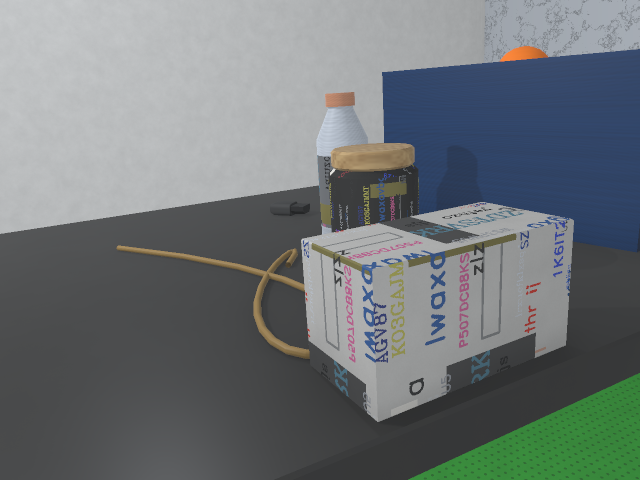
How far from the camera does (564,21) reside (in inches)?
126.15

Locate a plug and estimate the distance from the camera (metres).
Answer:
(289, 208), 0.693 metres

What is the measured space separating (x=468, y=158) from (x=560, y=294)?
1.004 feet

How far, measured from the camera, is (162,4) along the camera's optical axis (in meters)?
2.717

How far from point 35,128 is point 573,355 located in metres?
2.763

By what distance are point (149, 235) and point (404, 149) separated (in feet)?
1.159

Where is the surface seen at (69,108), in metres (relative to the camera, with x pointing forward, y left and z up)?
(2.612, 1.206, 0.633)

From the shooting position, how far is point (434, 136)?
0.616 metres

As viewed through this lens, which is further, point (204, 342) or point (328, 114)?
point (328, 114)

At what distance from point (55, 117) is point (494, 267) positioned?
108.20 inches

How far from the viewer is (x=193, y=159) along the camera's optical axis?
9.686 ft

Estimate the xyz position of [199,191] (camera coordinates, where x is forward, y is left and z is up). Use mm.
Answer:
(3005, 667, 269)

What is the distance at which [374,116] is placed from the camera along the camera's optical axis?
3454 mm

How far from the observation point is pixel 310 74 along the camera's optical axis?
3.182 meters

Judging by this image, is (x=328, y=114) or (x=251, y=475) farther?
(x=328, y=114)

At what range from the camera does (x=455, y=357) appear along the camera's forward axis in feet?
0.901

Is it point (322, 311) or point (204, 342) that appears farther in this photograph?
point (204, 342)

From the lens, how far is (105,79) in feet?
8.734
